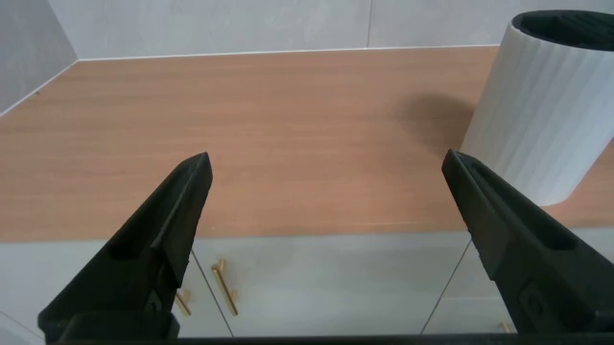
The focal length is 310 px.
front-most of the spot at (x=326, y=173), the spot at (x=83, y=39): spot at (x=326, y=173)
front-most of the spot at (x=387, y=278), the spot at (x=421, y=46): spot at (x=387, y=278)
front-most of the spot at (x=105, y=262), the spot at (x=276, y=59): spot at (x=105, y=262)
